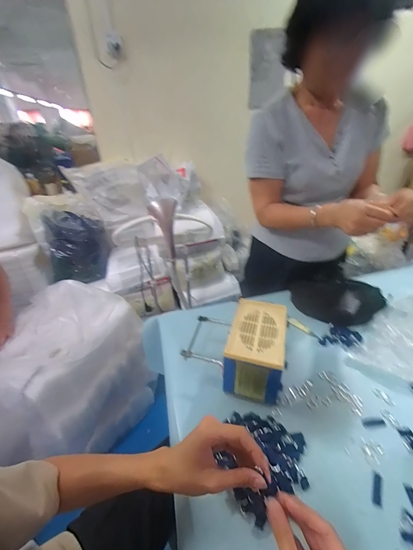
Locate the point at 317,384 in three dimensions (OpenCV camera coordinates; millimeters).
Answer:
(242, 239, 542)

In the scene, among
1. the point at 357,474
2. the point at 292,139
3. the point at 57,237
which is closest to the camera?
the point at 357,474

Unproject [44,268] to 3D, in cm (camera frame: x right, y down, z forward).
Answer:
(-94.2, -3.9, 144.0)

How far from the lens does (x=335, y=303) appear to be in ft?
2.259

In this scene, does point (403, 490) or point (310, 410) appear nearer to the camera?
point (403, 490)

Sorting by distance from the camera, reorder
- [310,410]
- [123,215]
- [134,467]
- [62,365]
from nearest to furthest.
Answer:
[134,467]
[310,410]
[62,365]
[123,215]

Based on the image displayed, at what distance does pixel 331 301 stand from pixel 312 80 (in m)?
0.586

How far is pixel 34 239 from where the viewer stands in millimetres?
1535

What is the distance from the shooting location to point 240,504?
1.219 feet

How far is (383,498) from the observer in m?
0.377

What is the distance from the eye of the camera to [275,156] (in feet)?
2.209

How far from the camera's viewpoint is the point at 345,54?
23.22 inches

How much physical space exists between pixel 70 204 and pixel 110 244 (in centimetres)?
33.8

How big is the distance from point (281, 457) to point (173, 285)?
1187mm

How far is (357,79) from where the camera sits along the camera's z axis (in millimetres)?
615

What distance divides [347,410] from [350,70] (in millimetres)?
783

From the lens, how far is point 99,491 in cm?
35.4

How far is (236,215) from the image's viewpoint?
167.8 cm

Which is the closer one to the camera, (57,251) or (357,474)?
(357,474)

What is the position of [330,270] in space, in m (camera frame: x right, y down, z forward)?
(0.384, -0.015, 0.771)

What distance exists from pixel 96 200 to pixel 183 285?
75.9 cm

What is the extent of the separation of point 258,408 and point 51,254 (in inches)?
55.71
